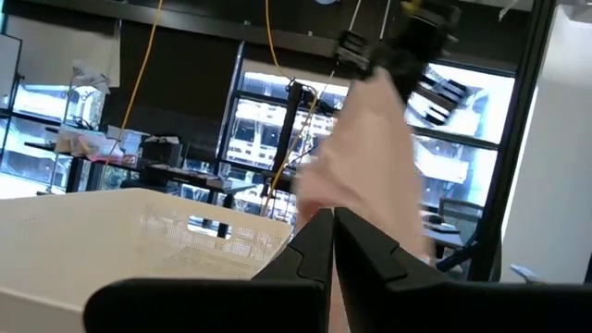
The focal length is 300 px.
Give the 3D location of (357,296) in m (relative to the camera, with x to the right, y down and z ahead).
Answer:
(0.015, 0.032, 0.075)

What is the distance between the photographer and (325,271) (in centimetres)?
6.3

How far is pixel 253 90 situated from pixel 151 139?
3.978 feet

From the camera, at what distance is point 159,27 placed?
336.3 centimetres

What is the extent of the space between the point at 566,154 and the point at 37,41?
579.3 cm

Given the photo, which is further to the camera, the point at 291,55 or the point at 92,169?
the point at 291,55

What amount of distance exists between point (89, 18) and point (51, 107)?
1.096 metres

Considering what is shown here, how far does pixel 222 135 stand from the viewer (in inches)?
130.84

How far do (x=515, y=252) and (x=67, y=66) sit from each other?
5.194 m

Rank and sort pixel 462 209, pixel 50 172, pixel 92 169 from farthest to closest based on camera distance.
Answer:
1. pixel 50 172
2. pixel 92 169
3. pixel 462 209

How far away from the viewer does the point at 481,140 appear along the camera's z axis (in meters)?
3.293

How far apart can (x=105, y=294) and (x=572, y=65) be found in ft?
13.498

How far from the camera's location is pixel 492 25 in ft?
10.450

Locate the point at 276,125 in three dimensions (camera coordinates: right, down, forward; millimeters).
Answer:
(-255, -496, 3359)

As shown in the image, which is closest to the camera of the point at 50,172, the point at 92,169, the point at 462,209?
the point at 462,209

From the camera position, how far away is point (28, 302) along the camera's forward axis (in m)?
0.170

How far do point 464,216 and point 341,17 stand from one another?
95.68 inches

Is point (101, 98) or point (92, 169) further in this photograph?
point (101, 98)

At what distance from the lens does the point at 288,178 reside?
1.285m

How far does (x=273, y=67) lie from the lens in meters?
3.341

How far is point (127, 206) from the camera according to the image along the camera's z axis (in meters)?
0.499

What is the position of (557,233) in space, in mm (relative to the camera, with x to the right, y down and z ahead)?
(2543, 629, 2912)
